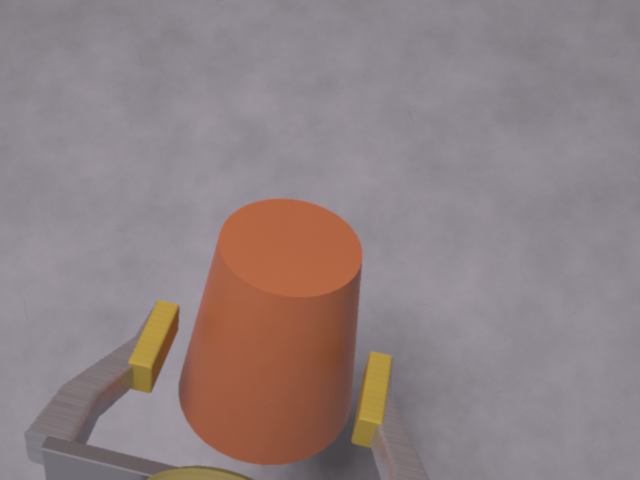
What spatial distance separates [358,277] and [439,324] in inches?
11.94

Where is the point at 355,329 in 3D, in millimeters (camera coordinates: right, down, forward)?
(15, 37, 325)

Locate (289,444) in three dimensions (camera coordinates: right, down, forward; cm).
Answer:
(-1.3, 8.5, 33.1)

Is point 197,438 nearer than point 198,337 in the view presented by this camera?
No

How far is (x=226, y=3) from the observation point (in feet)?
2.417

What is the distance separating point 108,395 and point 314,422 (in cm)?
8.6

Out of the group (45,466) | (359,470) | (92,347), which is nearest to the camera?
(45,466)

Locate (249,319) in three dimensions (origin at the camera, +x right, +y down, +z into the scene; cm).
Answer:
(-2.6, 3.0, 29.5)

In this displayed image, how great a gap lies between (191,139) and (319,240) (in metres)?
0.389

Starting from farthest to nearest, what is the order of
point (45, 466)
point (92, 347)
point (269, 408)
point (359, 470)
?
point (92, 347) > point (359, 470) > point (269, 408) > point (45, 466)

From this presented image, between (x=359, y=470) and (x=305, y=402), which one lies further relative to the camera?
(x=359, y=470)

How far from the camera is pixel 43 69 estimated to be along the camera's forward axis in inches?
28.03

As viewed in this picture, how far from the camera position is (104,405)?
0.295 meters

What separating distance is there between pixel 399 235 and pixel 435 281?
47 mm

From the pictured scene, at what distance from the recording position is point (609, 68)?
2.257 feet

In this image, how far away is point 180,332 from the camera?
0.599 metres

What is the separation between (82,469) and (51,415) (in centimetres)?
2.2

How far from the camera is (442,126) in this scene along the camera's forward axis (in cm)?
66.9

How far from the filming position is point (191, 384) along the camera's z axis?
33.7 centimetres

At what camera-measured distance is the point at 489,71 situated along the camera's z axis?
2.269 feet

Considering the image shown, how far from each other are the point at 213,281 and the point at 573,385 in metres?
0.358

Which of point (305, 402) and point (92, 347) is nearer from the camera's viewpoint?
point (305, 402)

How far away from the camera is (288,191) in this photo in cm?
64.8
